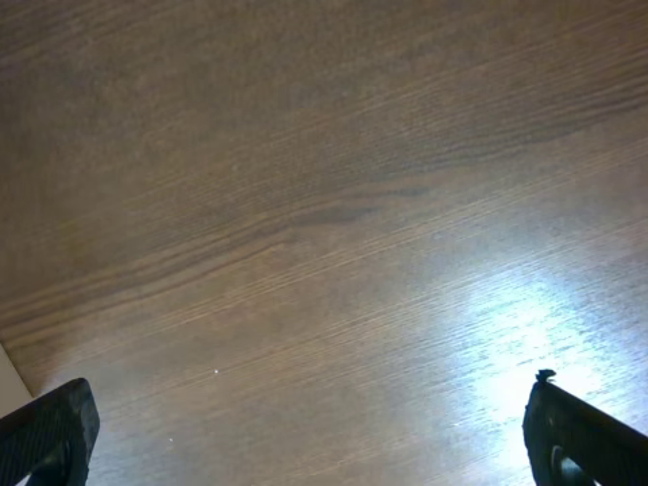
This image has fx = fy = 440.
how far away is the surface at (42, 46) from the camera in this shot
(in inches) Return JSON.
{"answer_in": 10.9}
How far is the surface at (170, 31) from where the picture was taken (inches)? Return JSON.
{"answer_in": 11.1}
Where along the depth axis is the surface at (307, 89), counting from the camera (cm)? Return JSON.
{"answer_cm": 29.2}
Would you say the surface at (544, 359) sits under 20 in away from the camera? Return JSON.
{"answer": true}
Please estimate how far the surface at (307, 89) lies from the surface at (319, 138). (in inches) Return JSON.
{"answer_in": 1.3}
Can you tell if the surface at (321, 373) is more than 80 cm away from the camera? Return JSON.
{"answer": false}
